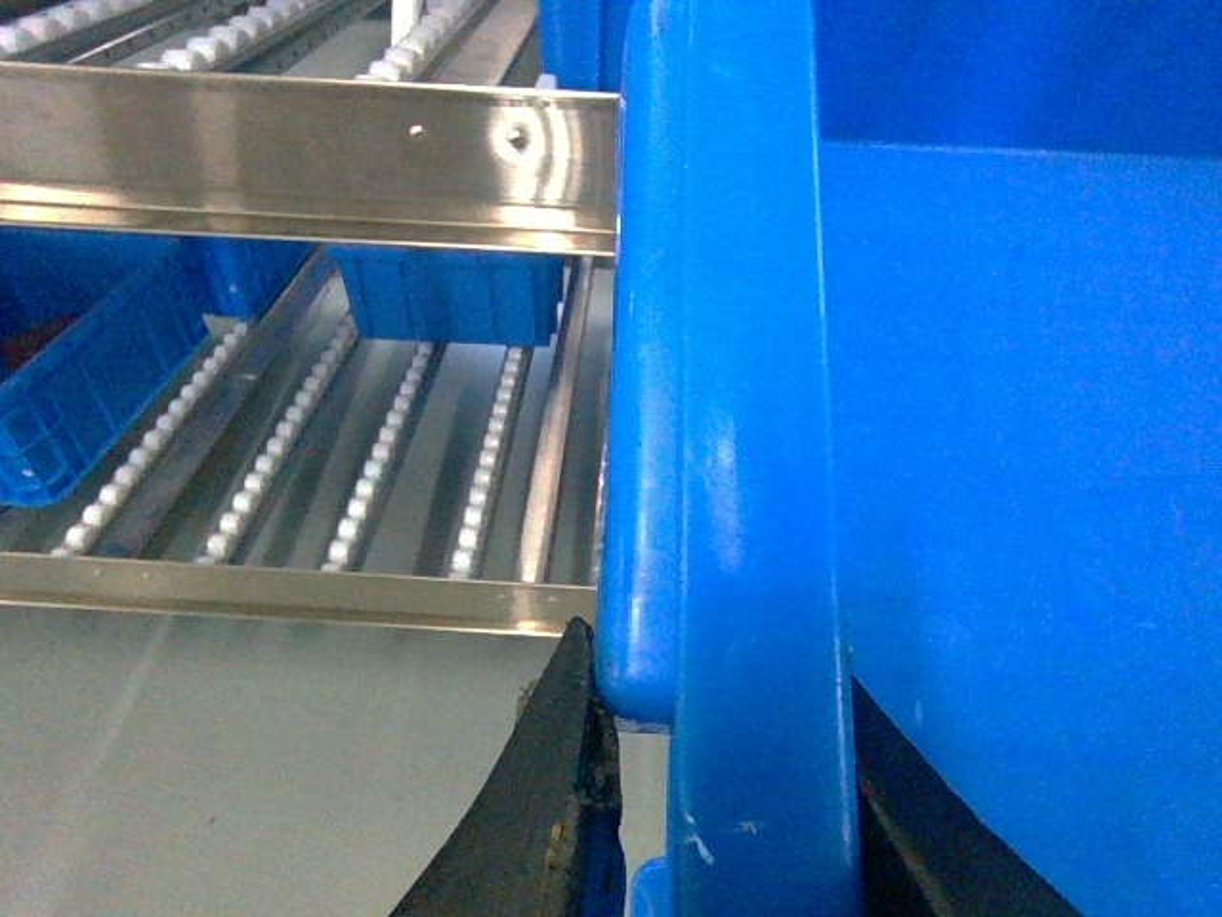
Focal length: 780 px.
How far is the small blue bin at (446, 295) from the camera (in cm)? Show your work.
Real size ≈ 29.5 cm
Edges: (348, 291), (558, 301)
Size in pixels = sqrt((558 - 348)^2 + (301 - 291)^2) = 210 px
Depth = focal length * real size / size in pixels = 780 * 29.5 / 210 = 109.6 cm
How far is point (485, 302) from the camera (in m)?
1.093
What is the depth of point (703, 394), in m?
0.074
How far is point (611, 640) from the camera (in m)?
0.073
